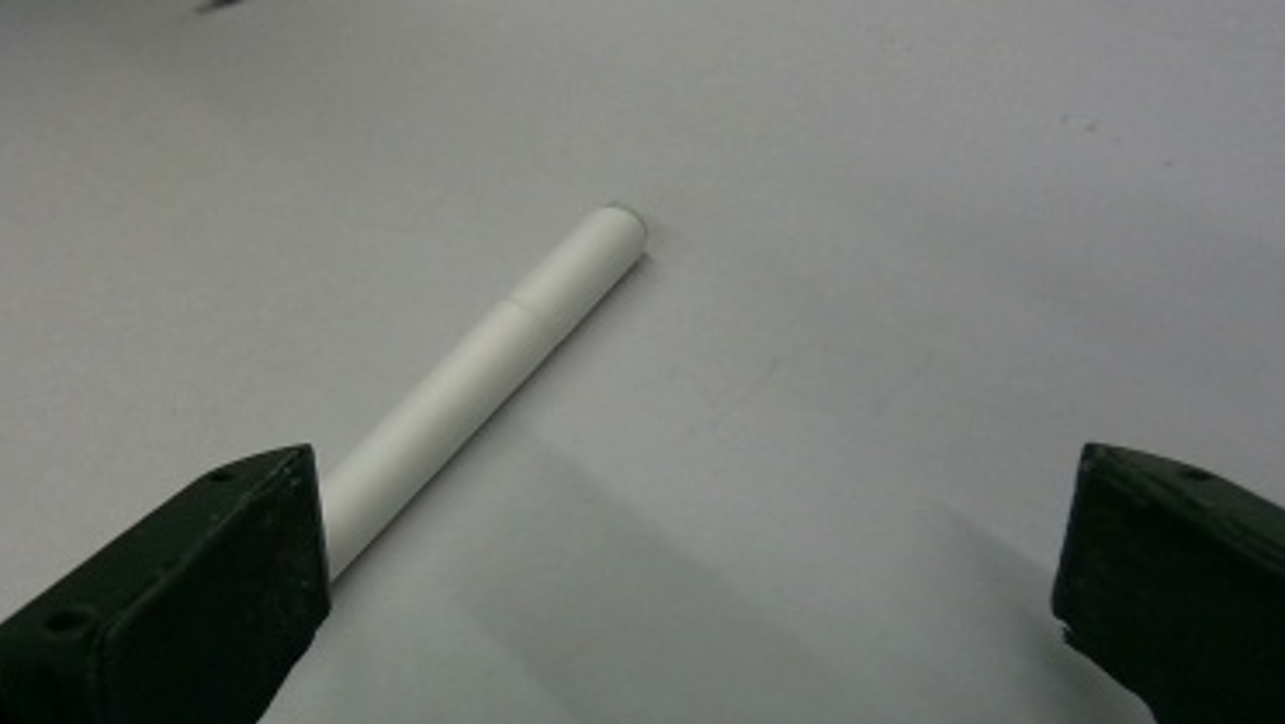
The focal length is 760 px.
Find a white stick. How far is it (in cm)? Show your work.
Location: (483, 372)
Edges: (444, 357), (497, 411)
Span in the image = √((497 − 444)² + (411 − 357)²) = 76 px
Actual span ≈ 1.4 cm
Distance from the camera = focal length × actual span / span in the image = 760 × 1.4 / 76 = 14.0 cm
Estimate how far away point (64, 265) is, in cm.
17.5
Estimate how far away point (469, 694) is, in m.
0.11
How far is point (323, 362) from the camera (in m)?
0.15
